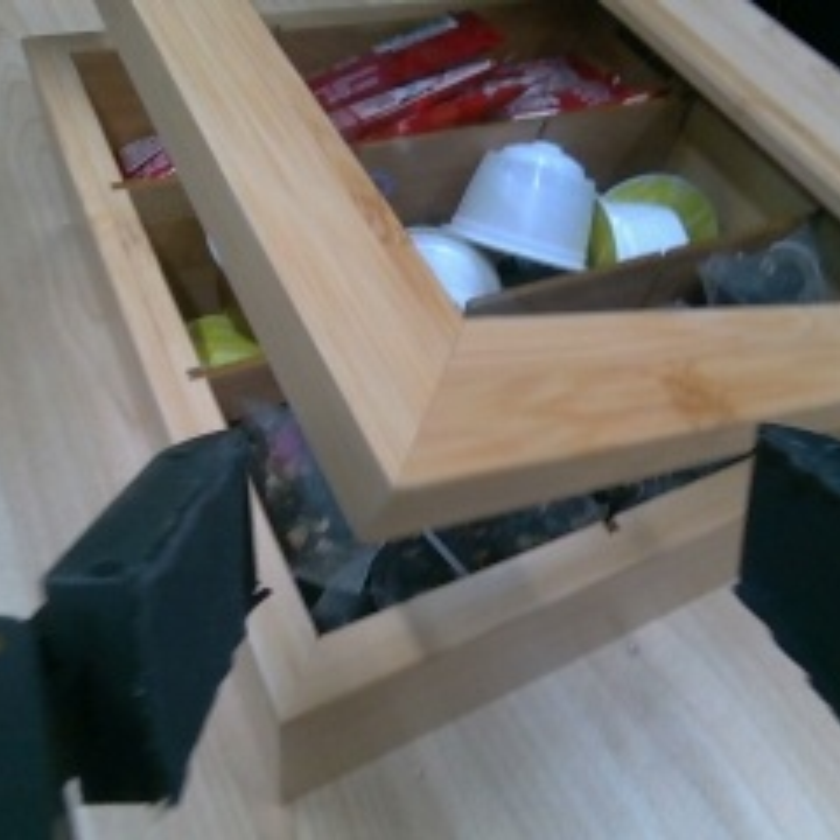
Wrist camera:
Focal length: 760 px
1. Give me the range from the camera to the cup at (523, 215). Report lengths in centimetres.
23.4 cm
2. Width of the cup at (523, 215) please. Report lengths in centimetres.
3.9 cm
